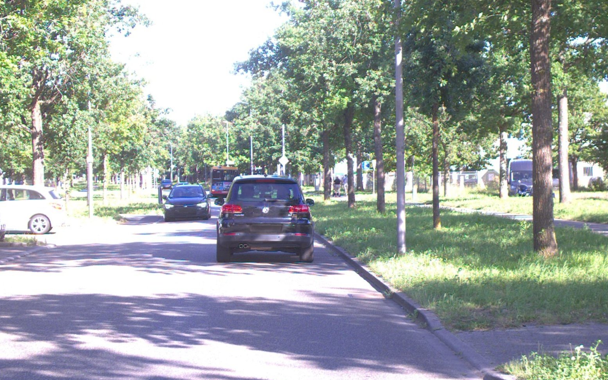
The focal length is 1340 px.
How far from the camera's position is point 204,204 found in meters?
54.0

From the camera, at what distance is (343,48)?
4537cm

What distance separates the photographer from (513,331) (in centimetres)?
1308

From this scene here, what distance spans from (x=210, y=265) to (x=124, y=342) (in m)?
10.8

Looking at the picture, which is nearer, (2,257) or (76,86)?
(2,257)

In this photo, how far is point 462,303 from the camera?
47.9ft

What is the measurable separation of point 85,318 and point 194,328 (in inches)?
57.5

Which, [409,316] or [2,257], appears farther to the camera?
[2,257]

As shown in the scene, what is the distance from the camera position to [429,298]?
51.9 feet

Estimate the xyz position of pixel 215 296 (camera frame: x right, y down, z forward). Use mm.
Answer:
(-1137, 1362, 17258)

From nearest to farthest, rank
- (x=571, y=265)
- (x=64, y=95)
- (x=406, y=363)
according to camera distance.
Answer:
1. (x=406, y=363)
2. (x=571, y=265)
3. (x=64, y=95)

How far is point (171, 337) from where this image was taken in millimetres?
12950

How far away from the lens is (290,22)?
53786 mm

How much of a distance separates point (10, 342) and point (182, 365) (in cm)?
252

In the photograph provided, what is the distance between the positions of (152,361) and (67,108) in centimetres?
4984

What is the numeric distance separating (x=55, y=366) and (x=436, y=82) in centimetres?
2114

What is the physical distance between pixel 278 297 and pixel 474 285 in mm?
2755

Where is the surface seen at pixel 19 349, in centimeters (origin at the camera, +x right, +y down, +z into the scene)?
(-257, 143, 1210)

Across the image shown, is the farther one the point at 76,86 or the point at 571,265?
the point at 76,86

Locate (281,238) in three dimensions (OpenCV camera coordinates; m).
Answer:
(-0.41, 0.87, 24.29)

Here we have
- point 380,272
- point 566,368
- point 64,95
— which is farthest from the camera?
point 64,95

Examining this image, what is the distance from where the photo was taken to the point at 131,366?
36.0 feet

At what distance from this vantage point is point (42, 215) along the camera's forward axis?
42548 millimetres
